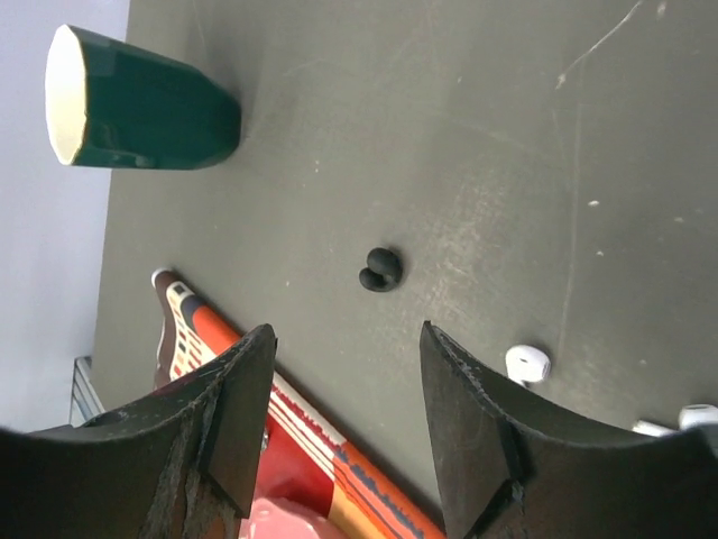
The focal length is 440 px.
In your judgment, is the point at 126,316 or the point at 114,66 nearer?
the point at 114,66

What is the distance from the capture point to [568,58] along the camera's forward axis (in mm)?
181

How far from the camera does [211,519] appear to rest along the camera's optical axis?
0.265 feet

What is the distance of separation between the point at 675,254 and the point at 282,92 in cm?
25.3

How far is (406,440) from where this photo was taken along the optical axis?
255 mm

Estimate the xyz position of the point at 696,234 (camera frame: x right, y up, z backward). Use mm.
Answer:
(122, 14, -158)

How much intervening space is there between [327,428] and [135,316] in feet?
1.11

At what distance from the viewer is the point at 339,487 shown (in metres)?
0.29

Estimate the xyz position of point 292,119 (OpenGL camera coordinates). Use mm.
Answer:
(-45, 105, -300)

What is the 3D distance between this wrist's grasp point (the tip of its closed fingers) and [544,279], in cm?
10.0

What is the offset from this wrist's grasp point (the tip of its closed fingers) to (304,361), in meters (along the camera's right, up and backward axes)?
(-0.035, -0.042, -0.163)

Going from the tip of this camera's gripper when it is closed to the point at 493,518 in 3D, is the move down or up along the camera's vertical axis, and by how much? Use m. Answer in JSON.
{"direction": "down", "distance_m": 0.021}

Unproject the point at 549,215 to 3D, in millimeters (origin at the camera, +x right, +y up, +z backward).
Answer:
(83, 25, -192)

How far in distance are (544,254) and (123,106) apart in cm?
25.6

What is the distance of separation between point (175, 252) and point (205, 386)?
375 mm

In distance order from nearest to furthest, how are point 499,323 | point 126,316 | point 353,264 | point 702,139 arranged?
point 702,139 < point 499,323 < point 353,264 < point 126,316

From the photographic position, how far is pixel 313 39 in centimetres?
28.1

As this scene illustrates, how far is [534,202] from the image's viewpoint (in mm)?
195

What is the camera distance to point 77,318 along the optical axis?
2.159ft

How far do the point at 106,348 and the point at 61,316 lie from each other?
0.11m

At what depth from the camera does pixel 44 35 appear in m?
0.47

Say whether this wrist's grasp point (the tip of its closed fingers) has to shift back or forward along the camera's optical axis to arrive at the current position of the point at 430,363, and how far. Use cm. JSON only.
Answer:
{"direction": "back", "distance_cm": 2.2}

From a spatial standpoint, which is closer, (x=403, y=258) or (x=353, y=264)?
(x=403, y=258)

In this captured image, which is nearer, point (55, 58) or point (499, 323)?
point (499, 323)

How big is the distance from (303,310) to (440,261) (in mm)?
117

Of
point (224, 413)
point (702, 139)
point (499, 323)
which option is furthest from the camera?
point (499, 323)

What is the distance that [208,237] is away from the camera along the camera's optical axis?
388 mm
